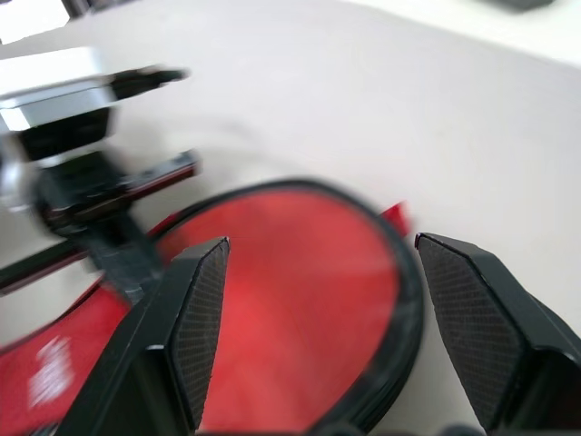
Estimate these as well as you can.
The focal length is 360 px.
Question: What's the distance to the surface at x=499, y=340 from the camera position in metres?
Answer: ~0.066 m.

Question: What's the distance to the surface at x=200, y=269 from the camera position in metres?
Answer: ~0.077 m.

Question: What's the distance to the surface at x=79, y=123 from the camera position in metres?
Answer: ~0.157 m.

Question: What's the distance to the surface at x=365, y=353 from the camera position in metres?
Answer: ~0.171 m.

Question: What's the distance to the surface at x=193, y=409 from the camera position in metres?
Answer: ~0.068 m.

